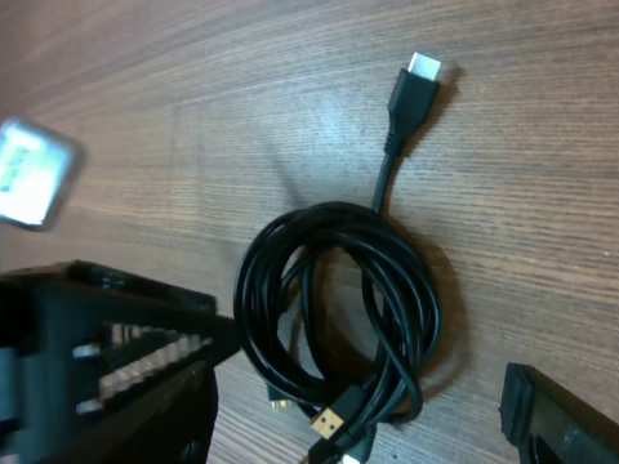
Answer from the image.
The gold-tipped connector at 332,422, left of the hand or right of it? left
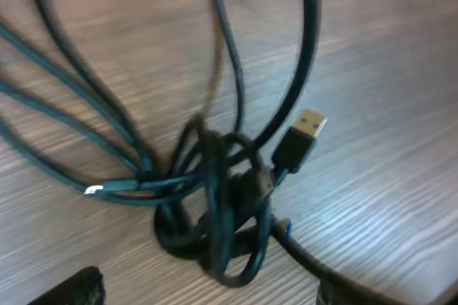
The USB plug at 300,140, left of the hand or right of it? right
